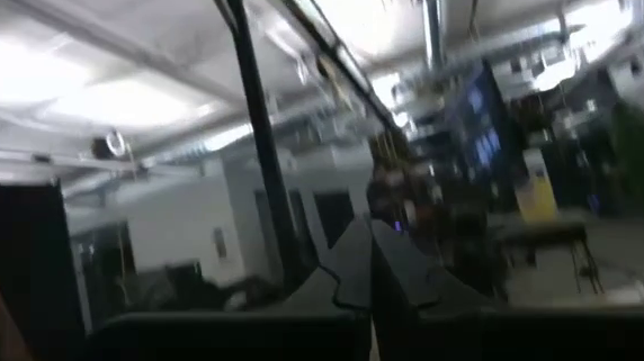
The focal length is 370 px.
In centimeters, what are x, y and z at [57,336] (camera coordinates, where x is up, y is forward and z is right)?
(-83.0, 197.9, -139.7)

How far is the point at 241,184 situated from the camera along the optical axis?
5232mm

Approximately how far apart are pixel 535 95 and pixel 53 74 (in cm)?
511.4

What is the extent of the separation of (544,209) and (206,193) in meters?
4.711

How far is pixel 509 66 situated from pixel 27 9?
4.664 meters

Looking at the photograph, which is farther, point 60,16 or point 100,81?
point 100,81

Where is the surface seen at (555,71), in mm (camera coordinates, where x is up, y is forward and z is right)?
(1331, 4303, 2852)

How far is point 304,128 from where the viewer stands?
518.5 cm

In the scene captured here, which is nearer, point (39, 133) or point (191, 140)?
point (39, 133)

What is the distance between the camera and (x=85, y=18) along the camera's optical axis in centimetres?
273.9

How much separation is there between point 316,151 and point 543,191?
4164 mm

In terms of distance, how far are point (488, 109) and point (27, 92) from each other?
393.3cm

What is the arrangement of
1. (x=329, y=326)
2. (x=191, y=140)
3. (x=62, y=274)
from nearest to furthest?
(x=329, y=326) < (x=62, y=274) < (x=191, y=140)

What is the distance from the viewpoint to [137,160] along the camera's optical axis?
5.169 metres

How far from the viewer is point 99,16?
9.242 feet

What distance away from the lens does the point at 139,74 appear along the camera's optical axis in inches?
139.73

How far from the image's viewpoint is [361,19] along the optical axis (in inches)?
134.14

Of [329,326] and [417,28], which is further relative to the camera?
[417,28]

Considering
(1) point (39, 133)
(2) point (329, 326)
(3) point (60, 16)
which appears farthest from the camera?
(1) point (39, 133)

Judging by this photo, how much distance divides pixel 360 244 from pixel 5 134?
480.5 centimetres

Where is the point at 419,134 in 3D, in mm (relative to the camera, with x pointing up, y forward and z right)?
(609, 4770, 1289)

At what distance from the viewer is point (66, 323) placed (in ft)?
6.686

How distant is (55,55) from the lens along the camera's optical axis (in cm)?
299.4
